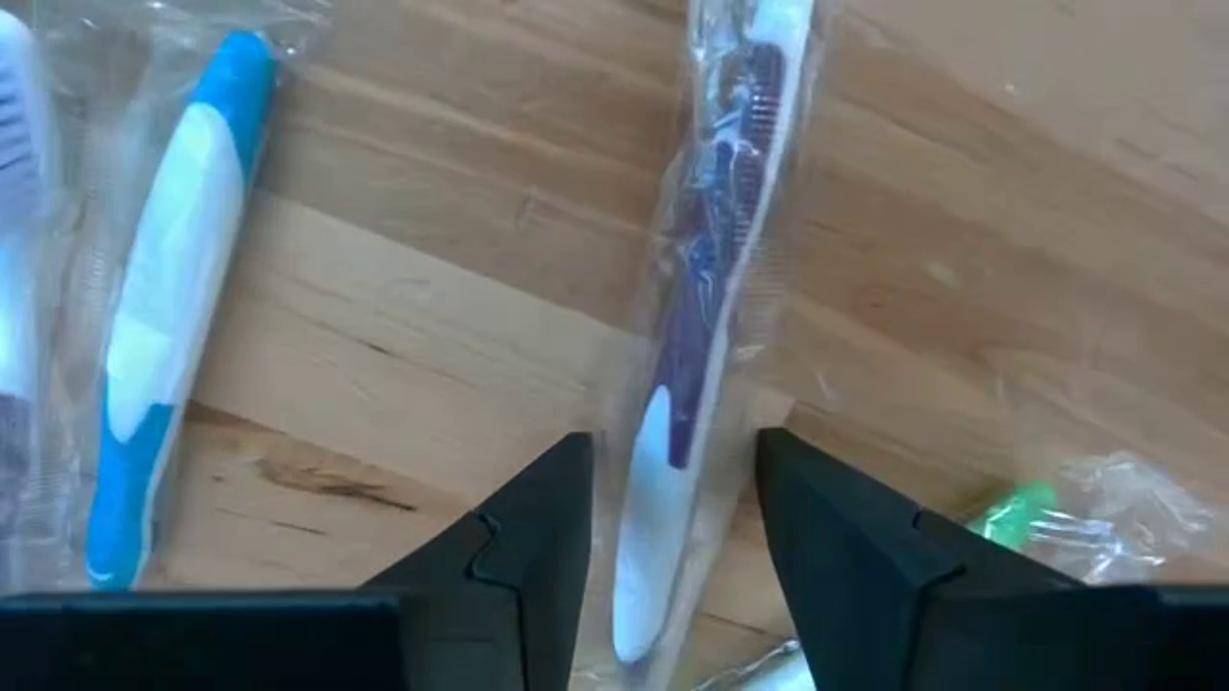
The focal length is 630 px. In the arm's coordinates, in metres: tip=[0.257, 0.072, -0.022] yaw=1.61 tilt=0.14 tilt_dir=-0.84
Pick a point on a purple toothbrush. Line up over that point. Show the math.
Purple toothbrush: pixel (707, 327)
Where the gripper would land: (687, 450)
Offset right in the image: about 0.002 m
Offset up in the image: about 0.026 m
Image right, in the arm's axes = (cos(yaw), sin(yaw)) = (cos(1.61), sin(1.61)) = (-0.039, 0.999)
Image up, in the arm's axes = (-sin(yaw), cos(yaw)) = (-0.999, -0.039)
Move = offset right * image right + offset up * image up = 0.002 * (-0.039, 0.999) + 0.026 * (-0.999, -0.039) = (-0.026, 0.001) m
Target = tip + move = (0.257, 0.072) + (-0.026, 0.001) = (0.231, 0.073) m
Distance to move = sqrt((-0.026)^2 + 0.001^2) = 0.026 m
Lined up before the move (within 0.02 m)? 0.026 >= 0.02, so no
